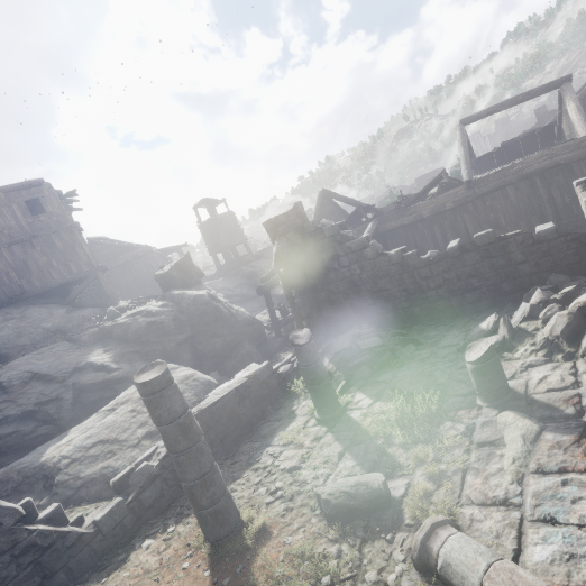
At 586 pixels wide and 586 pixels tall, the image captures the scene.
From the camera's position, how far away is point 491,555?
3.64 metres

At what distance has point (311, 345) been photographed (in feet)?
28.1

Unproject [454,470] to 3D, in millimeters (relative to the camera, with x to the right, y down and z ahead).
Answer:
(2533, 2784, 5430)

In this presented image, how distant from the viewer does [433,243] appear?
17046 millimetres

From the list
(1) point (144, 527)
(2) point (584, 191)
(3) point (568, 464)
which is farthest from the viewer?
(2) point (584, 191)

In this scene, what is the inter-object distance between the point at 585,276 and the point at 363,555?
8894 millimetres

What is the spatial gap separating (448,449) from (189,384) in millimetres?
8729

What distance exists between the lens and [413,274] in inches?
468

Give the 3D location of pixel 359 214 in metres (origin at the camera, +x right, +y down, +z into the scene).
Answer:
(3.82, -4.38, 20.01)

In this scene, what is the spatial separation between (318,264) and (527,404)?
8.79 m

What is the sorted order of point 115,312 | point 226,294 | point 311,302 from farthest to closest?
point 226,294
point 115,312
point 311,302

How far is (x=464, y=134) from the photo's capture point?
18.3 meters

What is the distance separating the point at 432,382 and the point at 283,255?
7024 millimetres

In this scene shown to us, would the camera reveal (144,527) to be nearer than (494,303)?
Yes

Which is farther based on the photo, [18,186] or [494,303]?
[18,186]

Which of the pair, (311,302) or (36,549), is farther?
(311,302)

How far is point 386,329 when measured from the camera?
11971 millimetres

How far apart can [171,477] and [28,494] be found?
441 centimetres

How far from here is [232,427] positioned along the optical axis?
9630 millimetres

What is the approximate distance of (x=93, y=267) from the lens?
882 inches

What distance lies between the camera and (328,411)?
8.67m

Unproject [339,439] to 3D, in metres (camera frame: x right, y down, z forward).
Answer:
(1.04, 3.19, 7.74)

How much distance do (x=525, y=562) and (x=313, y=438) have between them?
495 centimetres
